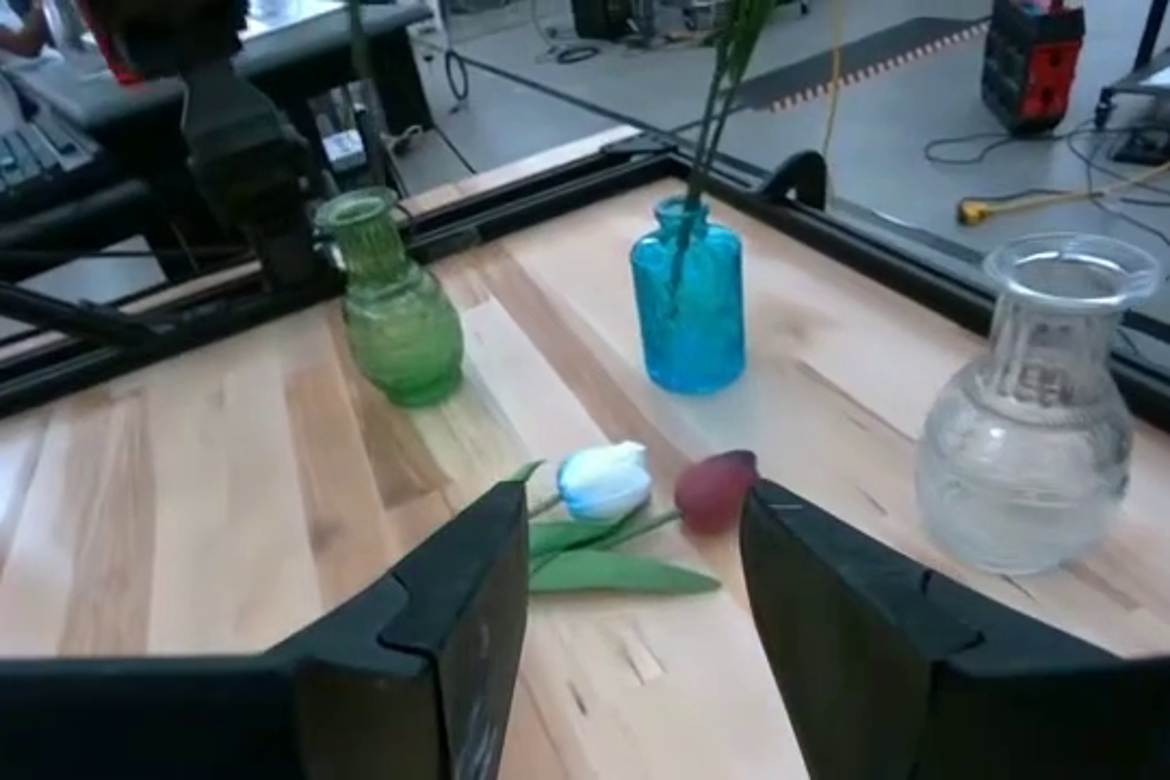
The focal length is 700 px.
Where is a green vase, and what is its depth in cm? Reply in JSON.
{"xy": [397, 306], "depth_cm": 42.3}
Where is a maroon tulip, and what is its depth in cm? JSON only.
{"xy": [716, 484], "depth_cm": 33.0}
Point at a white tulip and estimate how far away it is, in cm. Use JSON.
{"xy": [605, 477], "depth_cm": 33.8}
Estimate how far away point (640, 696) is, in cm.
28.3
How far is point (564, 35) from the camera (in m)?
4.940
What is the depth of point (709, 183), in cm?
63.5
